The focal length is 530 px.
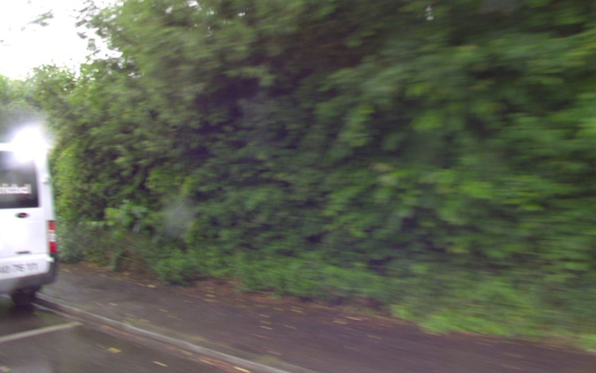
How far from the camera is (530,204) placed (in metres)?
5.13

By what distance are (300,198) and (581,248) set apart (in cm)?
282

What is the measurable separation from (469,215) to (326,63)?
2444mm

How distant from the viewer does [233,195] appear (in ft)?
23.3

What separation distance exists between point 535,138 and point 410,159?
115cm

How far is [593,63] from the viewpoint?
16.7 feet

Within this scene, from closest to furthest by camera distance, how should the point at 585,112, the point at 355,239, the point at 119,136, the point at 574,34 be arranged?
the point at 585,112
the point at 574,34
the point at 355,239
the point at 119,136

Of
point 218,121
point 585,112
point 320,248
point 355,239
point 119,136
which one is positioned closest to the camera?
point 585,112

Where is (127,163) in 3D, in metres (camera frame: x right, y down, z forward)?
(-2.50, -0.32, 7.55)

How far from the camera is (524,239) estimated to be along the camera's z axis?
514cm

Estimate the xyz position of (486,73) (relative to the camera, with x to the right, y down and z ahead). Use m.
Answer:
(1.76, -1.04, 5.33)

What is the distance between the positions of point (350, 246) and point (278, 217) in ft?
3.17

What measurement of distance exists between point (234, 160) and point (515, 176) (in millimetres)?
3418

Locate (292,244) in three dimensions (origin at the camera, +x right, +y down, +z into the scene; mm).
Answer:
(-86, 679, 6431)

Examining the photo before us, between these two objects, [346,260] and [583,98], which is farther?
[346,260]

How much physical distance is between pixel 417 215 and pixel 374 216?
1.83 ft

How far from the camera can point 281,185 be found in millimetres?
6798

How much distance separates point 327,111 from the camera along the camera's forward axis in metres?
6.23

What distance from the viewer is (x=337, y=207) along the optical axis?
6.20 metres

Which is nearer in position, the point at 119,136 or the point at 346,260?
the point at 346,260

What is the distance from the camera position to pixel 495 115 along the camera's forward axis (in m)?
5.31

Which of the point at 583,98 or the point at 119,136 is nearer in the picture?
the point at 583,98

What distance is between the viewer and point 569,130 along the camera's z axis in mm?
4782
